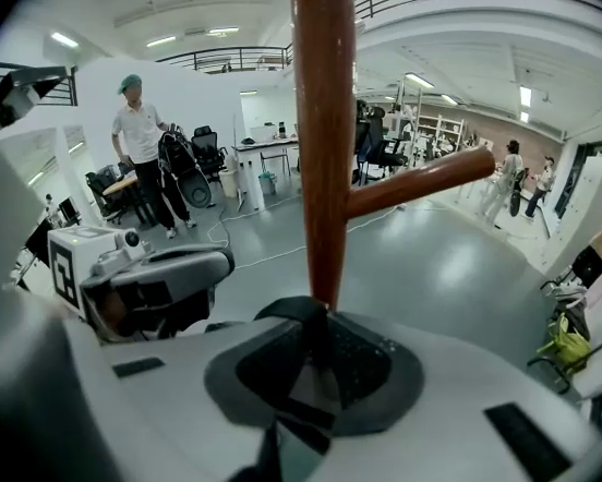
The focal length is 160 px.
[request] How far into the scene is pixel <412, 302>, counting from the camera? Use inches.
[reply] Around 42.4 inches.
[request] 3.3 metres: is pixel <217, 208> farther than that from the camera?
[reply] no
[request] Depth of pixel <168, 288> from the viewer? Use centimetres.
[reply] 10.7 centimetres, roughly.
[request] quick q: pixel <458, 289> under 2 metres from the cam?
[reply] yes
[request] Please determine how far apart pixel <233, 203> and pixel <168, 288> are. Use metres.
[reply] My estimate is 2.489 metres.
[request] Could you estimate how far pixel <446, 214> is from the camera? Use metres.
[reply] That's 2.044 metres.
